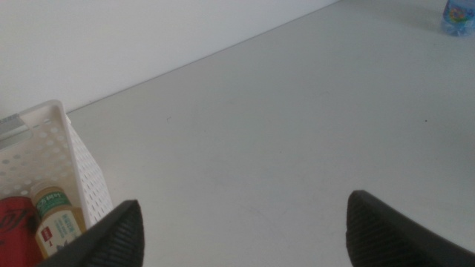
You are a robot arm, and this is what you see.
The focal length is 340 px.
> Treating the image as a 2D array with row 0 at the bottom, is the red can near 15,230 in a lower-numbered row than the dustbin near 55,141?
yes
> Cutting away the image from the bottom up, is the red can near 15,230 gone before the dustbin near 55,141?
yes
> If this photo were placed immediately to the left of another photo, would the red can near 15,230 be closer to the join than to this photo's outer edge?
no
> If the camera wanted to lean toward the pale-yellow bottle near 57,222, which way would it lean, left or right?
left
